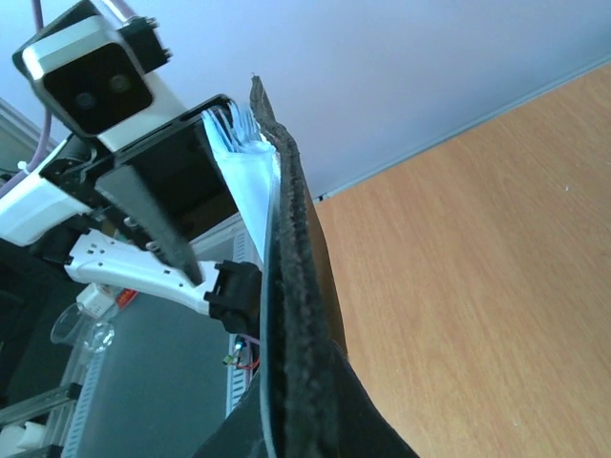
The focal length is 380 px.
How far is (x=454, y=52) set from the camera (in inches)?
24.92

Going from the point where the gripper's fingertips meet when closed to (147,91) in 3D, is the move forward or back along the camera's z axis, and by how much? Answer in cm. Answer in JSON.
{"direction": "forward", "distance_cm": 9.6}

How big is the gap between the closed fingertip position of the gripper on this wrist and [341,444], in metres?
0.043

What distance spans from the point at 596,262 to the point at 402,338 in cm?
24.4

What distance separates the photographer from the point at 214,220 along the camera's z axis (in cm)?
24.7

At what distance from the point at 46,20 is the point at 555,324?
785 millimetres

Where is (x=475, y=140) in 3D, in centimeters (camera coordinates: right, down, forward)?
(29.7, -14.7, 64.0)

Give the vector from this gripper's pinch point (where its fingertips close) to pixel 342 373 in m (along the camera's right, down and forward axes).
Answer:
(0.007, -0.006, -0.024)

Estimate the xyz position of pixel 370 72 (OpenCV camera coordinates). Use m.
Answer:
(0.118, -0.266, 0.646)

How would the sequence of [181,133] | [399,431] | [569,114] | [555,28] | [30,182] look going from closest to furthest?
[181,133], [30,182], [399,431], [569,114], [555,28]

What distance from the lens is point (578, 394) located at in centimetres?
37.1

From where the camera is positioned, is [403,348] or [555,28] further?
[555,28]

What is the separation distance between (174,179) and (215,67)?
1.536ft

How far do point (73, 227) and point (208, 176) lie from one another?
1.208 feet

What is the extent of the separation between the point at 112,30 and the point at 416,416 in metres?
0.462

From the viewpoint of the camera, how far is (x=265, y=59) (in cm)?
61.7

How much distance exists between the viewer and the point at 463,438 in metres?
0.397

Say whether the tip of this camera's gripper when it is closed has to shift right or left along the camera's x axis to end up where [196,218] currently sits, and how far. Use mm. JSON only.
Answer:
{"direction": "left", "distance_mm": 69}

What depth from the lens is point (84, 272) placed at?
1.597 feet

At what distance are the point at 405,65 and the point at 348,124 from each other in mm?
141

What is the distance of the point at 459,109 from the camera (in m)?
0.711

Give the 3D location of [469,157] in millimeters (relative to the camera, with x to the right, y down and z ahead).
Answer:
(278, -114, 624)

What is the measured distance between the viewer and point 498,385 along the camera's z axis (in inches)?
16.10

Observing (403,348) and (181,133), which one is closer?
(181,133)

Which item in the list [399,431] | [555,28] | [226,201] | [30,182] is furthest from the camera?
[555,28]

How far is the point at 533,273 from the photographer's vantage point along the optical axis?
462 mm
